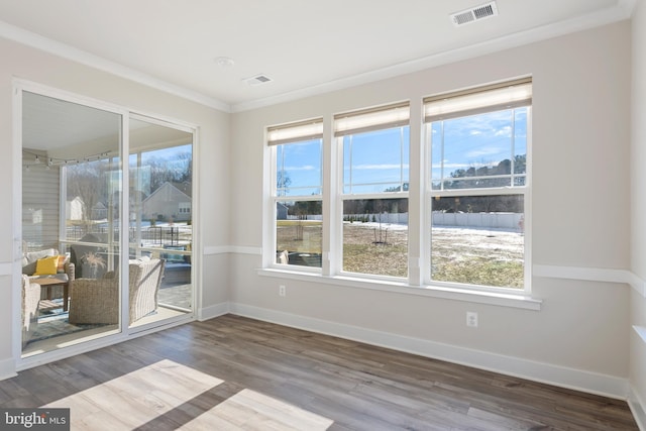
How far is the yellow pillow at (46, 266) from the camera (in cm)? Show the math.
Endpoints: (35, 265), (58, 265)
Physical size ≈ 19.9 cm
Size in pixels = 58 - 35 = 23 px
Focal length ≈ 350 px
Depth = focal length · physical size / size in pixels = 350 · 19.9 / 23 = 302.8 cm
